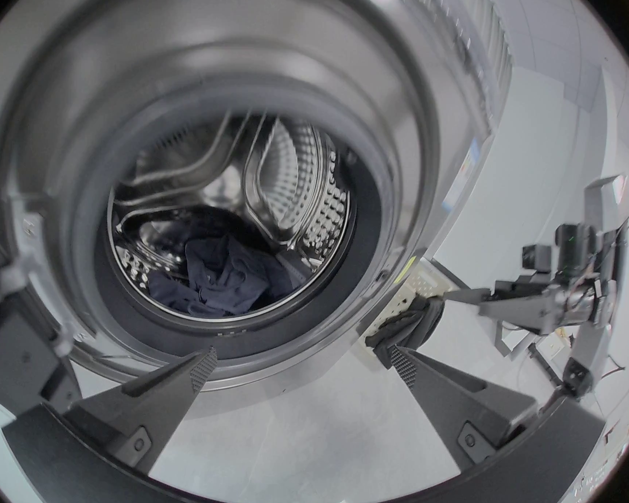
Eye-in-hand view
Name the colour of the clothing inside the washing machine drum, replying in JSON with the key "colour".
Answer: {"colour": "navy blue"}
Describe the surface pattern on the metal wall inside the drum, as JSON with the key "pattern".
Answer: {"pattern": "rows of small round holes"}
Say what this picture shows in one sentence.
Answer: A robot gripper is in front of an open front-loading washing machine with dark fabric inside, while another robot arm is by a light-coloured basket holding dark fabric on the right.
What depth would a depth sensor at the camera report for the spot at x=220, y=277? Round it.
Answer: About 36 cm.
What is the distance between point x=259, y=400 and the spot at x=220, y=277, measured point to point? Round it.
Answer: Just about 34 cm.
